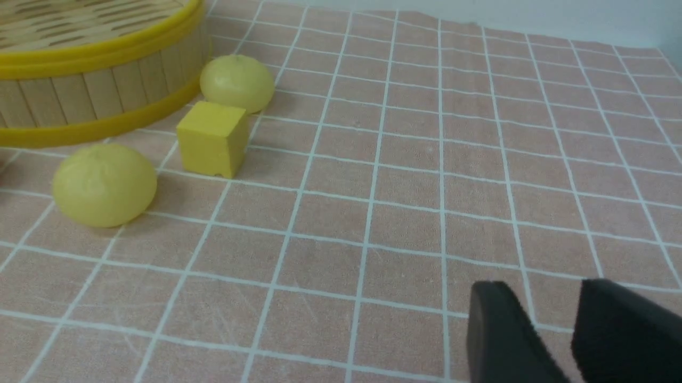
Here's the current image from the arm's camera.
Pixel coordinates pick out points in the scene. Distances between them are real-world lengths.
Measure how far the point at x=327, y=112 and the point at x=179, y=188 are from each other.
=> ~13.8 cm.
Estimate depth: the point at x=354, y=24.
=> ~52.1 cm.
If you stretched a string from the point at x=617, y=297 straight to the point at x=354, y=24, how long would it be?
=> ~47.2 cm.
What's the distance to the point at x=327, y=112 from the camera position?
=> ~39.8 cm.
